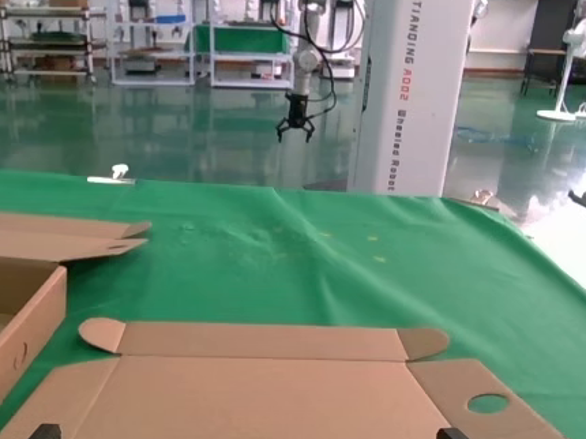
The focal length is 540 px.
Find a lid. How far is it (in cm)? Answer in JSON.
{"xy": [256, 404], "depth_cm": 35.0}
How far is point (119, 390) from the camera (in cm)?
36.8
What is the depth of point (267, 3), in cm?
498.3
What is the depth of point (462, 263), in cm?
58.1
